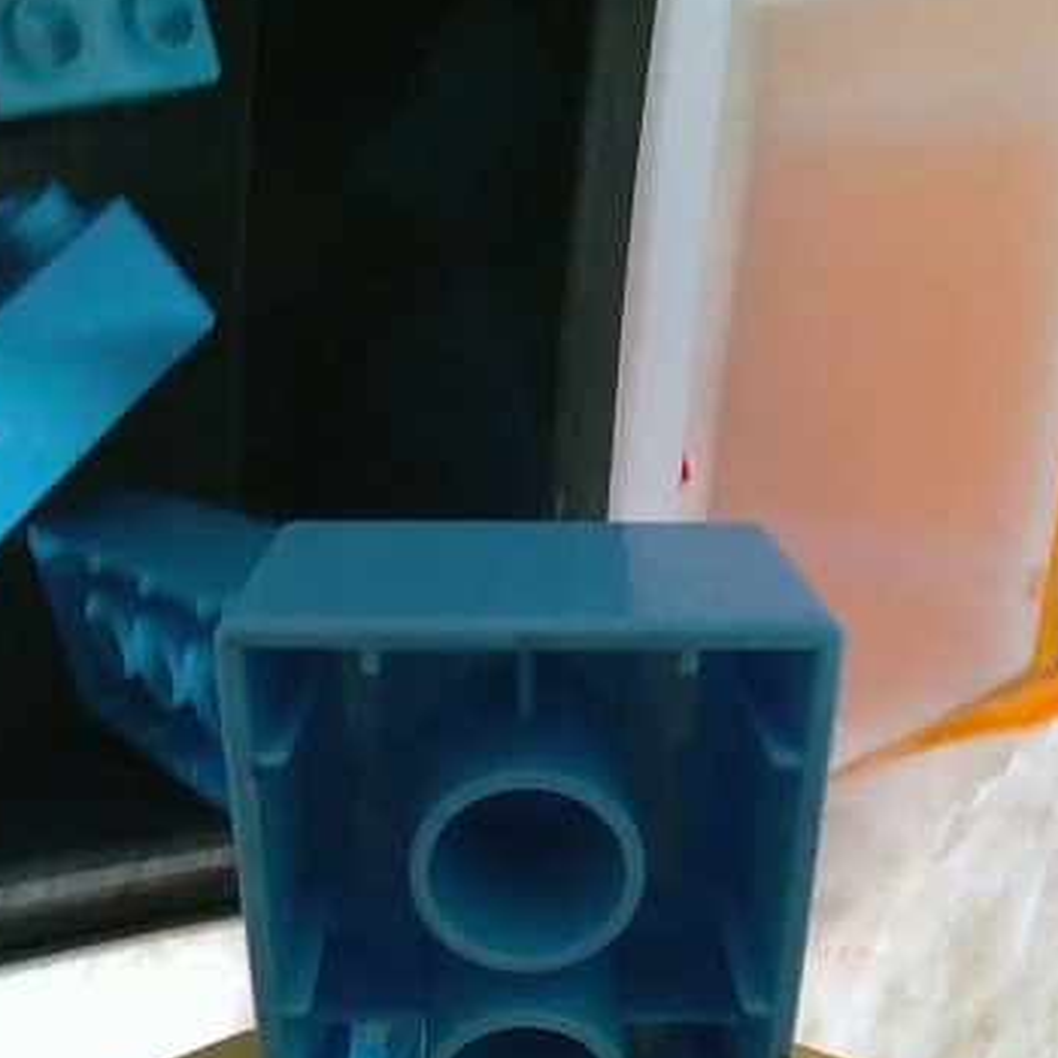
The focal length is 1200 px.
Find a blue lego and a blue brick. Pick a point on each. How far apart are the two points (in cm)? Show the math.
Blue lego: at (525, 747), depth ≈ 6.8 cm
Blue brick: at (46, 19), depth ≈ 14.6 cm
Difference across the image ≈ 10.3 cm
Depth difference = 14.6 - 6.8 = 7.8 cm
Distance = sqrt(difference across the image^2 + depth difference^2) = sqrt(10.3^2 + 7.8^2) = 12.9 cm
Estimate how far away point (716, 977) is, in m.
0.07
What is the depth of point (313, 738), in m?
0.07
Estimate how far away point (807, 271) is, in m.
0.25
